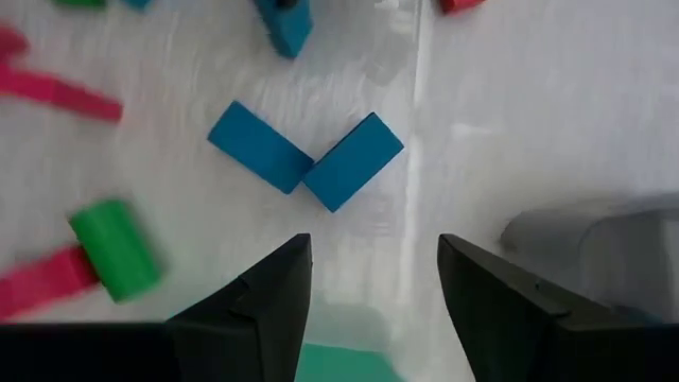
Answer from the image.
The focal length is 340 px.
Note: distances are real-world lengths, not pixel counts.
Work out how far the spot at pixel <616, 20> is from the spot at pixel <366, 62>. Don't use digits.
one hundred ninety-one millimetres
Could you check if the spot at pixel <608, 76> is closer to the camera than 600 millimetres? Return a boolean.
true
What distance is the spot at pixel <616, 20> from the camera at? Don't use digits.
two hundred fifty-three millimetres
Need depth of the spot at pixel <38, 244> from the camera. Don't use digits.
two hundred thirty-two millimetres
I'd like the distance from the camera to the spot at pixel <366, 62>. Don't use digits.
two hundred forty-two millimetres
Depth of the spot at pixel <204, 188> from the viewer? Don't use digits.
two hundred thirty-eight millimetres
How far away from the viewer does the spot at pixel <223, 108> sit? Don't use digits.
two hundred thirty-seven millimetres
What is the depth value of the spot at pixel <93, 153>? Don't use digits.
two hundred thirty-two millimetres
